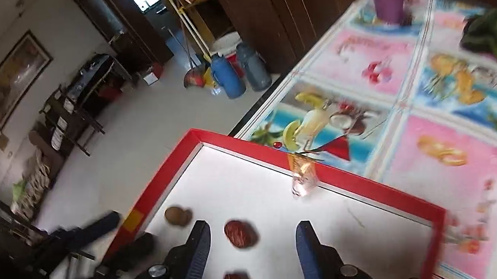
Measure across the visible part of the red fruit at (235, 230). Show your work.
Physical size ≈ 2.5 cm
Endpoints: (229, 221), (247, 247)
Size in the image = √((247 - 229)² + (247 - 221)²) = 32 px
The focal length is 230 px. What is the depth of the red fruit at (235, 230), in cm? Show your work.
Distance = focal length × physical size / size in the image = 230 × 2.5 / 32 = 18.0 cm
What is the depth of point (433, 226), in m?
0.13
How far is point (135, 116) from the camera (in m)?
2.37
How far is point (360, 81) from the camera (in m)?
0.24
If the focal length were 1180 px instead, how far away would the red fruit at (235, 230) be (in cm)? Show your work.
Distance = focal length × physical size / size in the image = 1180 × 2.5 / 32 = 92.2 cm
